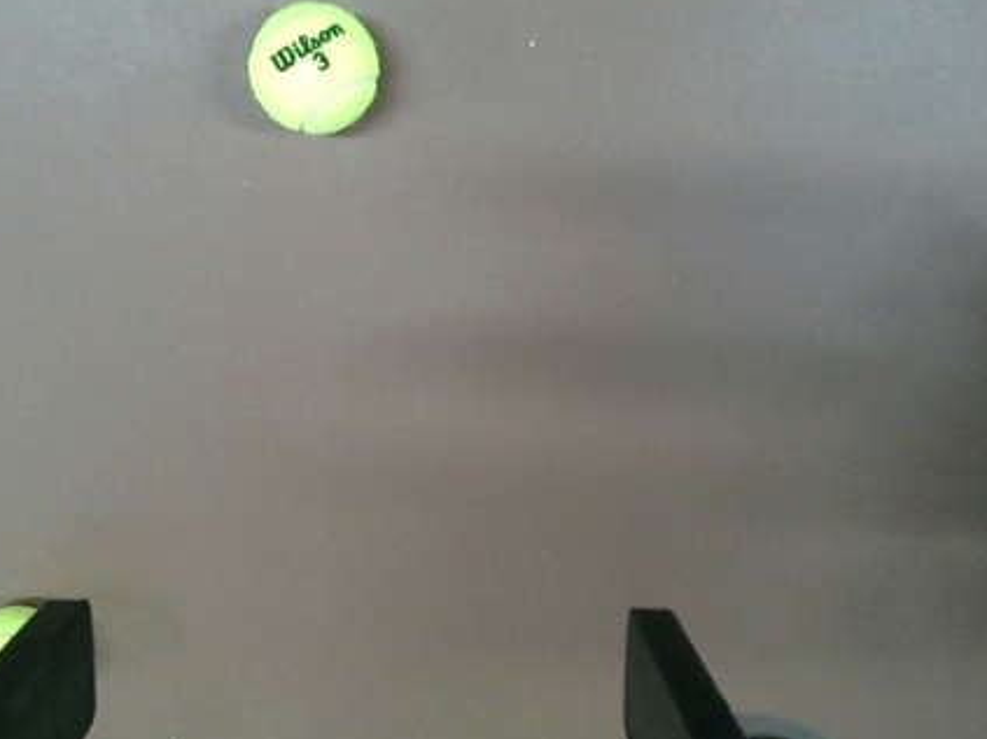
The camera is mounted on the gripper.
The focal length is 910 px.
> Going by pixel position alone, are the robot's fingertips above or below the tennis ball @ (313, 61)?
below
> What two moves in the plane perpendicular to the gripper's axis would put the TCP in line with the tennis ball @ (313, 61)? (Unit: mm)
left by 43 millimetres and up by 165 millimetres
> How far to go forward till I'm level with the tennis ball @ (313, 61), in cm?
30.7 centimetres
